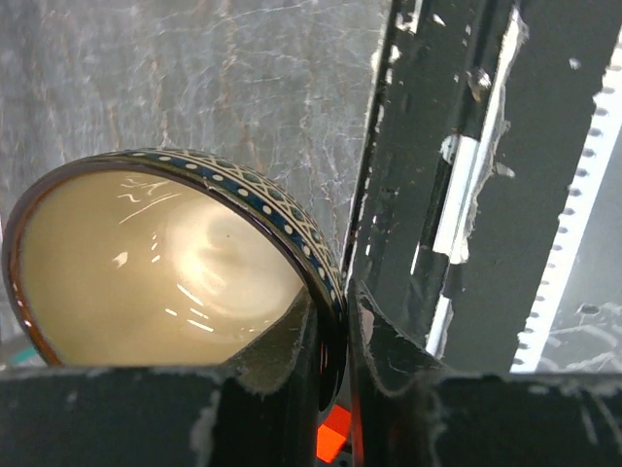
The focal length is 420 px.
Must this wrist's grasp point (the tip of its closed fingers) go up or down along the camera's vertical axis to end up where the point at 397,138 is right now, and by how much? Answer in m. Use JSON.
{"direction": "up", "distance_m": 0.074}

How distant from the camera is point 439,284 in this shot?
0.255 meters

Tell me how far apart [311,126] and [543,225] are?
0.146m

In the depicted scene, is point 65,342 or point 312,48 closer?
point 65,342

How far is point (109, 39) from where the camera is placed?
278 millimetres

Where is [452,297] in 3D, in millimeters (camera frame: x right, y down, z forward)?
(87, 39, 251)

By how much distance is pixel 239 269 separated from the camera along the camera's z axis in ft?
0.560

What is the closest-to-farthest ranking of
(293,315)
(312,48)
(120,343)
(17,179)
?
(293,315) → (120,343) → (312,48) → (17,179)

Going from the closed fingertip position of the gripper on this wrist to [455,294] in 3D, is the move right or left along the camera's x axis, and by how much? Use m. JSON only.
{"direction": "right", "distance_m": 0.080}

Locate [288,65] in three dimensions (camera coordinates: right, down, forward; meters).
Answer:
(-0.013, -0.100, 0.250)

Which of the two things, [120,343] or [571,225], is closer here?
[120,343]

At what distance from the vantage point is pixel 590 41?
0.662 feet

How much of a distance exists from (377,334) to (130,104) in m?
0.258

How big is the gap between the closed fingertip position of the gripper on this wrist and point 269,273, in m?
0.029

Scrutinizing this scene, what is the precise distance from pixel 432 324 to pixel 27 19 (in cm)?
33.2

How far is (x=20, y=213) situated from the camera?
129 mm

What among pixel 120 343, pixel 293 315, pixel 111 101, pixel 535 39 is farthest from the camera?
pixel 111 101

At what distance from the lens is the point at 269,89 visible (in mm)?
257

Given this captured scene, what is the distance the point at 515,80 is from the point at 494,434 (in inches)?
9.07

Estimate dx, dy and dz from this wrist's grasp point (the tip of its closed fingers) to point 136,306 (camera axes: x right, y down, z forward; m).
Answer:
(-0.078, 0.010, 0.023)

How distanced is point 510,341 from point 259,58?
229 millimetres

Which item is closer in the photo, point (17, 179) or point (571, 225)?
point (571, 225)

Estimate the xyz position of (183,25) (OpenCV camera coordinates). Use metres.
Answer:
(-0.078, -0.127, 0.262)

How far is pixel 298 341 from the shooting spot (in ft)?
0.289

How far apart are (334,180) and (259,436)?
9.05 inches

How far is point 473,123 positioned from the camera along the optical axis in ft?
0.749

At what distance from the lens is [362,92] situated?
0.242 m
